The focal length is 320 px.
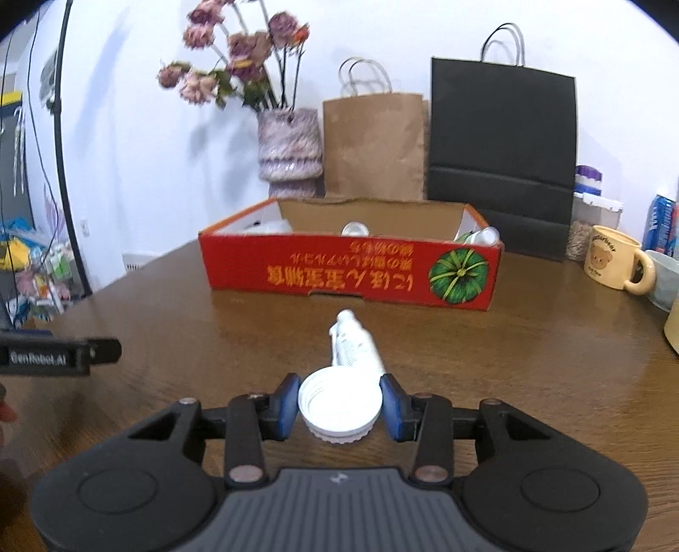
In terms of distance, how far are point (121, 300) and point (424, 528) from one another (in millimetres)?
444

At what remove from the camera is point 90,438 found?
160mm

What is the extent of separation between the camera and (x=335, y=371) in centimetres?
14.3

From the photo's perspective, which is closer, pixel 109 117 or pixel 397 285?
pixel 397 285

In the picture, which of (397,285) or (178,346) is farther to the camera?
(397,285)

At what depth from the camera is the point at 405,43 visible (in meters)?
0.46

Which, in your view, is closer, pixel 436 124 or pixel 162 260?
pixel 436 124

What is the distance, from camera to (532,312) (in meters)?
0.30

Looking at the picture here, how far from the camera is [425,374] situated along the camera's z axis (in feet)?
0.75

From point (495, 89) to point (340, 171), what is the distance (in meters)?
0.34

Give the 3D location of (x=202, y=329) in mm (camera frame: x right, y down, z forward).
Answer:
(-136, 22, 289)

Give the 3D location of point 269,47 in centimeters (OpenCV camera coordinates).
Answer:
(-12.4, -45.0, 39.8)

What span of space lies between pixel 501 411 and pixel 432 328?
0.671 ft

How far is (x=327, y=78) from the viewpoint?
549mm

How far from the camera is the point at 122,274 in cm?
117.7

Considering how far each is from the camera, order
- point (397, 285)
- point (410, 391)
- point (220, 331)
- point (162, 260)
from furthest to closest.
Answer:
1. point (162, 260)
2. point (397, 285)
3. point (220, 331)
4. point (410, 391)

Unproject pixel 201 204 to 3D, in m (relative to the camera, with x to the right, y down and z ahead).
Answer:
(-0.409, -0.303, 0.830)

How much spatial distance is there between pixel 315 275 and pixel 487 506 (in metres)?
0.30

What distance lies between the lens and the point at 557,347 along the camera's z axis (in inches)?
9.59

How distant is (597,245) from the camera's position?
360 mm

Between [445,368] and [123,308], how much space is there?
376 mm

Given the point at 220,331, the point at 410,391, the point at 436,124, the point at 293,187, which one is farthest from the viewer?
the point at 293,187

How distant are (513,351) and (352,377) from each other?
0.586 ft
